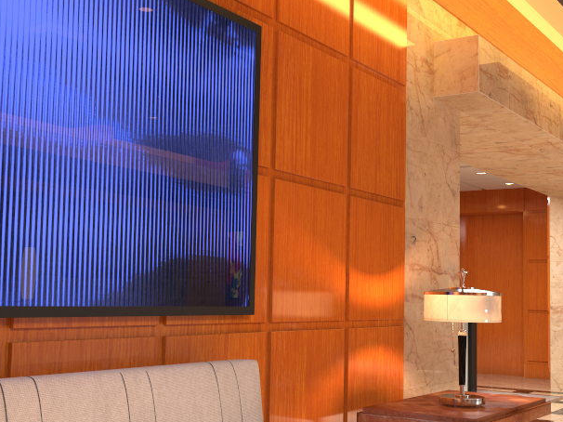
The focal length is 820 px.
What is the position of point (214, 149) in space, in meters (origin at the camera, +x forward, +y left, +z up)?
(3.84, 0.31, 0.29)

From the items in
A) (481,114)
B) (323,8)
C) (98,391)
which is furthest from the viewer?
(481,114)

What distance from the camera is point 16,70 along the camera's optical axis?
294cm

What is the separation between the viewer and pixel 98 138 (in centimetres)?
325

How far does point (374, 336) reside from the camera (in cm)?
517

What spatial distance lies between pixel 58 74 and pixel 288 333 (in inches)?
76.0

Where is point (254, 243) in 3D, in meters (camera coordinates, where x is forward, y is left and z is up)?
(4.06, 0.13, -0.16)

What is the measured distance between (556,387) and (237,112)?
895cm

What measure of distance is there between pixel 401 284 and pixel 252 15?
2180mm

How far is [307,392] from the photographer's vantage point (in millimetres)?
4509

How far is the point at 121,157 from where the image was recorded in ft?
11.0

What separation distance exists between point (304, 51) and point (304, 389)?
6.13 ft

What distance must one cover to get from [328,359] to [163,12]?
2.18m

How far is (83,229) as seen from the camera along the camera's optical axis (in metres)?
3.17

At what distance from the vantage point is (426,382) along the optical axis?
5887mm

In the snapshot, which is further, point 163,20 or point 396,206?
point 396,206

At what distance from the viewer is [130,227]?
133 inches

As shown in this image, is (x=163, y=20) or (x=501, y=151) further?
(x=501, y=151)

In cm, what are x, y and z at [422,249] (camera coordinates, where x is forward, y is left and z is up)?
(591, -101, -28)

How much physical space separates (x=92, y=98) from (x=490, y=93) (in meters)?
3.75

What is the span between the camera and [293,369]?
4398 millimetres

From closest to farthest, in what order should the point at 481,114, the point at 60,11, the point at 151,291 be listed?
the point at 60,11, the point at 151,291, the point at 481,114

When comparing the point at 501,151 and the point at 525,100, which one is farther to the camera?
the point at 501,151
